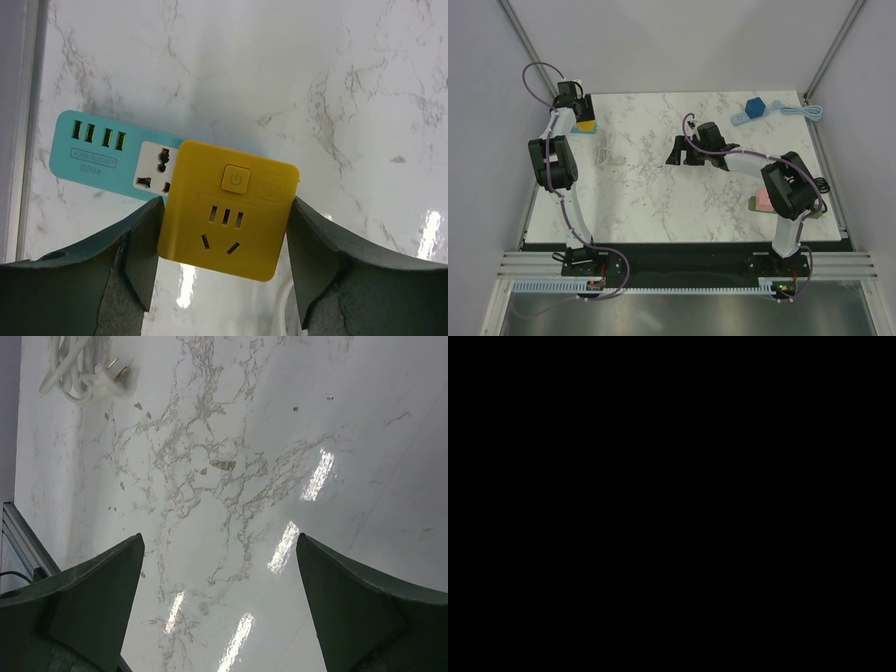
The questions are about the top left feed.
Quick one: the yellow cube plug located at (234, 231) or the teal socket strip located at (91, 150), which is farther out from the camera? teal socket strip
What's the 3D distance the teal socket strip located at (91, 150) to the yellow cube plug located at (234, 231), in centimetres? 11.6
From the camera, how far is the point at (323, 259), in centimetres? 8.7
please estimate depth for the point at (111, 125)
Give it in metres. 0.180
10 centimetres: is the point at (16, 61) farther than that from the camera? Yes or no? yes
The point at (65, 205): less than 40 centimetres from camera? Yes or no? yes
